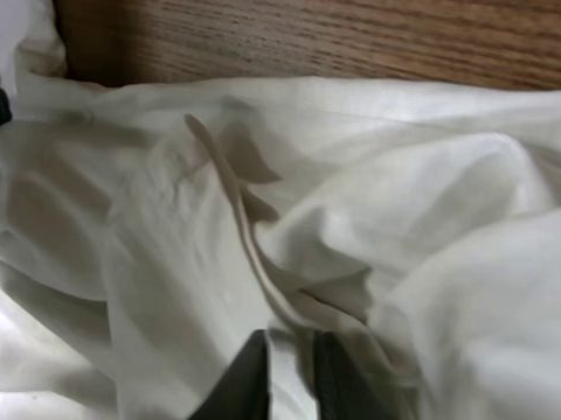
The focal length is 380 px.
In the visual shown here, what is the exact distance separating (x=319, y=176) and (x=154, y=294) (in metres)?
0.067

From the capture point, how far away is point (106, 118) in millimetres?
151

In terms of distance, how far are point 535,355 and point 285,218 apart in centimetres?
6.6

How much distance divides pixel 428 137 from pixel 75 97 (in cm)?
13.9

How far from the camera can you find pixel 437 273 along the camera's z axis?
8.7 centimetres

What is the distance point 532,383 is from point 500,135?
0.054m

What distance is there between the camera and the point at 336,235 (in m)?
0.098

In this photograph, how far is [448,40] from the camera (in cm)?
9.3

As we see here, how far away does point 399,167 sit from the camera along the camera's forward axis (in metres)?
0.091

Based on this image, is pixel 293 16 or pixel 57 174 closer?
pixel 293 16

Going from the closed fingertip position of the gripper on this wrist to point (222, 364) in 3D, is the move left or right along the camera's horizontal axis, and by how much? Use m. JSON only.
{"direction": "left", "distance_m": 0.022}

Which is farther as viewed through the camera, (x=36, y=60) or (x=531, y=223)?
(x=36, y=60)

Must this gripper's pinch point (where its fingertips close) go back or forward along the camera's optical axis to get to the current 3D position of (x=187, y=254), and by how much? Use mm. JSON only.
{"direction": "forward", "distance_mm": 24}

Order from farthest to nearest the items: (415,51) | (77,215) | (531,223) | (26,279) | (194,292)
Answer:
(26,279), (77,215), (194,292), (415,51), (531,223)

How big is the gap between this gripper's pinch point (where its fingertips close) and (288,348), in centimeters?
0.7

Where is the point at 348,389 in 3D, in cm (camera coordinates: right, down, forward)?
(1.2, 3.0, 6.3)

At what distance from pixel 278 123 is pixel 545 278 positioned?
0.079 metres

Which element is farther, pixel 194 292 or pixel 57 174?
pixel 57 174

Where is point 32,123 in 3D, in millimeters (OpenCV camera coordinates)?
(-109, -38, 172)

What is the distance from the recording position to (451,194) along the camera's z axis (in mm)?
87

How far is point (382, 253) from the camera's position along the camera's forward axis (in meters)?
0.095

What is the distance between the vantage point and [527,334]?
7.8 centimetres

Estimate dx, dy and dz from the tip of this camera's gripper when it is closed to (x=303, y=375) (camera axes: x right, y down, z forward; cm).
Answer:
(0.1, 0.9, 0.4)

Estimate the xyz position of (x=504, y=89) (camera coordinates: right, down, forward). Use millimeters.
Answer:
(54, -29, 88)

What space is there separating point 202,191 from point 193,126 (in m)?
0.023

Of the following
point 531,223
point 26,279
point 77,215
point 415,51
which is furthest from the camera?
point 26,279

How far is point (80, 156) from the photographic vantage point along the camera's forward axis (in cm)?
14.9
